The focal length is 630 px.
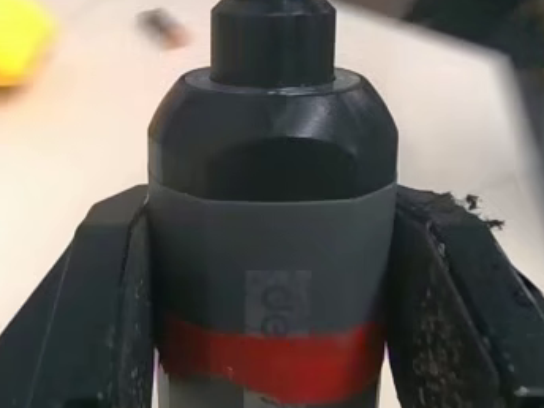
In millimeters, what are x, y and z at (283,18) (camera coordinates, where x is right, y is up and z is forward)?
(1, 23, 76)

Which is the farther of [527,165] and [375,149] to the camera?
[527,165]

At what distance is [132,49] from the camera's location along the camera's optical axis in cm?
47.0

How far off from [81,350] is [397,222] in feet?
0.144

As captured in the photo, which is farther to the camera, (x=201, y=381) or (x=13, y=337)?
(x=201, y=381)

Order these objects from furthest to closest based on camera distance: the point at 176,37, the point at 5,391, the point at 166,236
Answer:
the point at 176,37
the point at 166,236
the point at 5,391

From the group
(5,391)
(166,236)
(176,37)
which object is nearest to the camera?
(5,391)

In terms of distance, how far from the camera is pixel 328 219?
0.250 feet

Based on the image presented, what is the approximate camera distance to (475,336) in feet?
0.218

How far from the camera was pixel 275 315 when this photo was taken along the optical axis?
0.079 meters

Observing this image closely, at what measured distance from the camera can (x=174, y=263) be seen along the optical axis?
3.23 inches

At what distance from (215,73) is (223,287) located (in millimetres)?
28

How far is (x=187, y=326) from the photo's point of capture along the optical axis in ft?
0.275

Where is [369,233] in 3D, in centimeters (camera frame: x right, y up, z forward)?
(1.2, -0.3, 8.0)

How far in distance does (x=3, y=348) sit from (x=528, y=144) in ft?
1.984

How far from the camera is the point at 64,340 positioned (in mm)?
64

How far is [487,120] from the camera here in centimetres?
62.0

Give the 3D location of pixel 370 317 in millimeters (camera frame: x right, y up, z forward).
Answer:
(13, -15, 85)

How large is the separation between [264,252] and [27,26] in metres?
0.337

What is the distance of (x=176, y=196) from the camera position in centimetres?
7.9

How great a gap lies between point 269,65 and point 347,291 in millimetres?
30

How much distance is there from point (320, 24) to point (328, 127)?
0.014 metres

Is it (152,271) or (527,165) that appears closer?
(152,271)
